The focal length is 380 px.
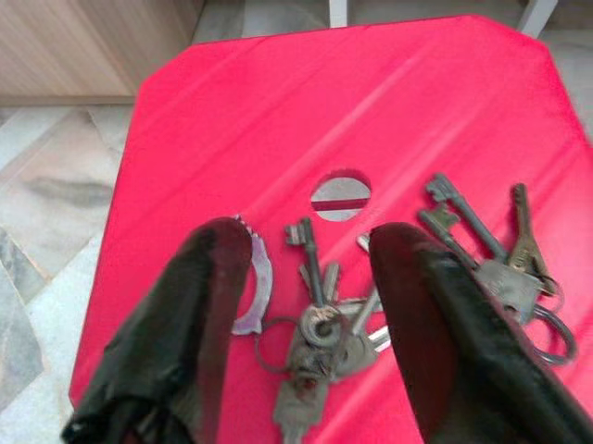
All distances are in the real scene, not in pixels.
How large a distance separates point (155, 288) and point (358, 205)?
0.140 metres

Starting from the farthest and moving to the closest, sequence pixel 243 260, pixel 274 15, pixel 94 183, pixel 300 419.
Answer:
pixel 274 15 > pixel 94 183 > pixel 300 419 > pixel 243 260

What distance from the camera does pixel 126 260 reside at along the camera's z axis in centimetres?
20.2

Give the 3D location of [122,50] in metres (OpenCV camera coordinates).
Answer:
(-0.315, -0.311, 0.684)

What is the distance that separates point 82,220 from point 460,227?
2.542 ft

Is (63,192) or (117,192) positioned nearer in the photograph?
(117,192)

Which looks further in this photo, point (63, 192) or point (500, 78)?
point (63, 192)

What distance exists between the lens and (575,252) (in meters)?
0.161

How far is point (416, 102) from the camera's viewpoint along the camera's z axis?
206 millimetres

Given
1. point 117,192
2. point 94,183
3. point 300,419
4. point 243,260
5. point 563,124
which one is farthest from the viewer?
point 94,183

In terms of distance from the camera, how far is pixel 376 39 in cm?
22.8

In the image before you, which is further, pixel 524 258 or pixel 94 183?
pixel 94 183

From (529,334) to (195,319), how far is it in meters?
0.149

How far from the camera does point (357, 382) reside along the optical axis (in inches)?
6.03

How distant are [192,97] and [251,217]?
9.9 centimetres

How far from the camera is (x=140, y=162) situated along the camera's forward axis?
226 millimetres

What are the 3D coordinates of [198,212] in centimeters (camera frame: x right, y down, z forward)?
(-5.2, -0.4, 20.5)

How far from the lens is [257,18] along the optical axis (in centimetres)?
93.6

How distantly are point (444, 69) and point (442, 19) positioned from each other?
0.040 metres

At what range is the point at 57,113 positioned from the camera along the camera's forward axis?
0.889 meters

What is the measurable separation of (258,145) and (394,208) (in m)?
0.084

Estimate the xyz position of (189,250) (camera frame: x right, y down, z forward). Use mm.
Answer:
(-22, 7, 79)

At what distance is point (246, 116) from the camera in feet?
0.736
